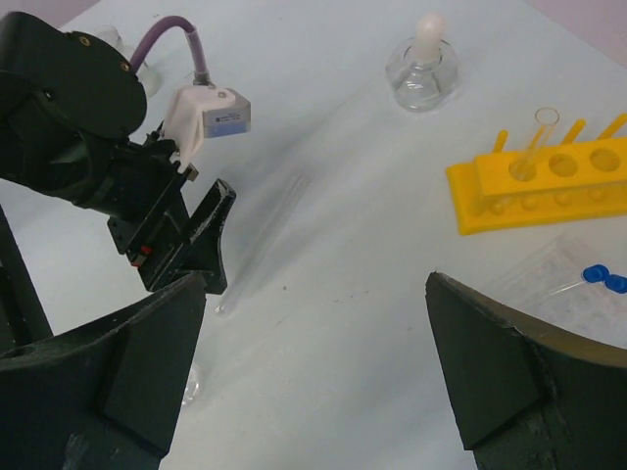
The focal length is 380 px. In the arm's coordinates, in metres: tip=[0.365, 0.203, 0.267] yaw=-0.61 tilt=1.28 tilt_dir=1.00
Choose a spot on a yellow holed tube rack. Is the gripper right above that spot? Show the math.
Yellow holed tube rack: pixel (578, 183)
Spot straight below the gripper: (352, 348)
Offset right in the image ≈ 0.192 m
Offset up in the image ≈ 0.112 m
Image right, in the arm's axes = (cos(yaw), sin(yaw)) = (cos(-0.61), sin(-0.61)) = (0.820, -0.573)
Image up, in the arm's axes = (-sin(yaw), cos(yaw)) = (0.573, 0.820)
Move = offset right · image right + offset up · image up = 0.192 · (0.820, -0.573) + 0.112 · (0.573, 0.820) = (0.222, -0.018) m
Target = tip + move = (0.365, 0.203) + (0.222, -0.018) = (0.587, 0.185) m
Distance to move = √(0.222² + (-0.018)²) = 0.223 m
Lined up (within 0.02 m)? 0.223 ≥ 0.02, so no
